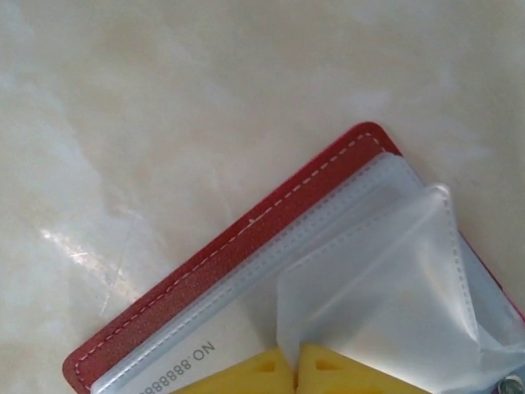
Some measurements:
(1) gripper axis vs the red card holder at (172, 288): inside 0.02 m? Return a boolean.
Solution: false
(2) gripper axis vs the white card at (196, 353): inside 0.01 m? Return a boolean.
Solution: false
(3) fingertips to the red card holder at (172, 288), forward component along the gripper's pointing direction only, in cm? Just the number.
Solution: 1.7
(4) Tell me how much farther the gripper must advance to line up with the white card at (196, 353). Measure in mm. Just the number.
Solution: 9
